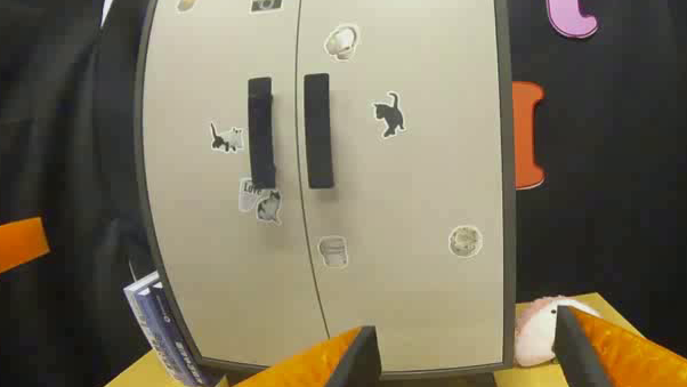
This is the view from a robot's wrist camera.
the spot at x=209, y=220 depth estimate ... 0.528 m
range offset the spot at x=617, y=219 behind the spot at x=248, y=73 ... 0.359 m
the spot at x=200, y=126 z distance from camera ... 0.510 m
depth reading for the spot at x=535, y=187 ... 0.887 m
